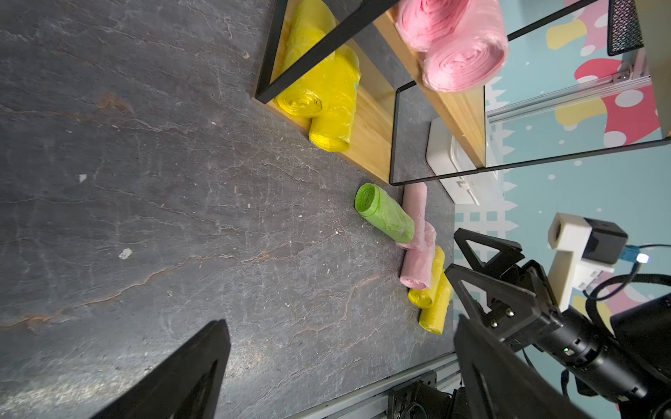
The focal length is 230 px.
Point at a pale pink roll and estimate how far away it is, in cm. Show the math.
Pixel: (418, 261)
Endpoints: (405, 253), (434, 257)
Size in the image = √((434 − 405)² + (257 − 253)²) = 29 px
Actual size ≈ 5.6 cm
Distance = focal length × actual size / size in the image = 230 × 5.6 / 29 = 44.4 cm
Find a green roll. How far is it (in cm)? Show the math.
Pixel: (378, 208)
Endpoints: (374, 226), (396, 201)
Size in the image = √((396 − 374)² + (226 − 201)²) = 33 px
Actual size ≈ 5.3 cm
Distance = focal length × actual size / size in the image = 230 × 5.3 / 33 = 36.9 cm
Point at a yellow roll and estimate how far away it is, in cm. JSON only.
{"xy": [304, 99], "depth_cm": 26.6}
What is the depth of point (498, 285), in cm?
23.3
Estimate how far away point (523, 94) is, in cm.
73.2
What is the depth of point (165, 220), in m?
0.20
